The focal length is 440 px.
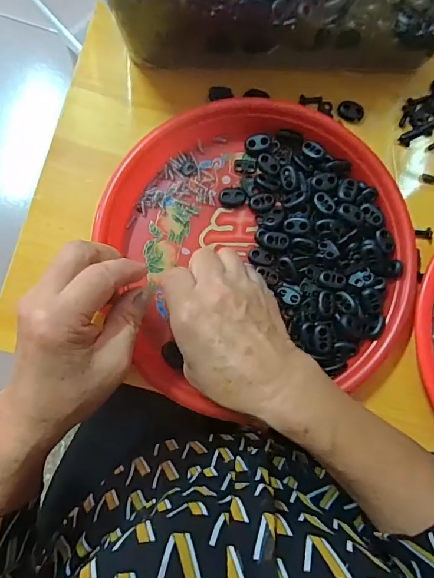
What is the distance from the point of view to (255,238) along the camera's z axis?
1.138 ft

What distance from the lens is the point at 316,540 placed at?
23.1cm

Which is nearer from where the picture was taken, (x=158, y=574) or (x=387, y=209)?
(x=158, y=574)

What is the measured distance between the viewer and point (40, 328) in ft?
0.737

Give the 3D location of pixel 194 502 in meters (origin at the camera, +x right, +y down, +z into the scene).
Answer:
(-0.014, 0.128, 0.260)

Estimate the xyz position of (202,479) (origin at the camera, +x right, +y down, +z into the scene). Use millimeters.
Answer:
(-11, 143, 326)

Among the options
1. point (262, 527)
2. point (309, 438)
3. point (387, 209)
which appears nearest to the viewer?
point (262, 527)

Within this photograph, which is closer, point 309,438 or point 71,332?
point 71,332

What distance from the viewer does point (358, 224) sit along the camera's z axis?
1.081 ft

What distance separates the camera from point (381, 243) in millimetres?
336

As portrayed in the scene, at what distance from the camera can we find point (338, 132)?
335 millimetres

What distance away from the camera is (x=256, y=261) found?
34.1cm

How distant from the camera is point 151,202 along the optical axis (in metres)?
0.344

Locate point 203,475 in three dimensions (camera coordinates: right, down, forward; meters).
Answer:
(-0.010, 0.143, 0.333)

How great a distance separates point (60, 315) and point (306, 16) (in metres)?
0.257

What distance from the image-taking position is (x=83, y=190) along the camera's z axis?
347 mm

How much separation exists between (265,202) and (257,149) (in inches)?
1.73

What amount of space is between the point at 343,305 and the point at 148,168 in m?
0.182

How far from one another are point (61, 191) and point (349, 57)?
275 mm

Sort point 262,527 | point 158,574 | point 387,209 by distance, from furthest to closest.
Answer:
1. point 387,209
2. point 262,527
3. point 158,574

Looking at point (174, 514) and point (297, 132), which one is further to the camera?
point (297, 132)

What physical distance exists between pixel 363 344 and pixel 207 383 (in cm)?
13.9
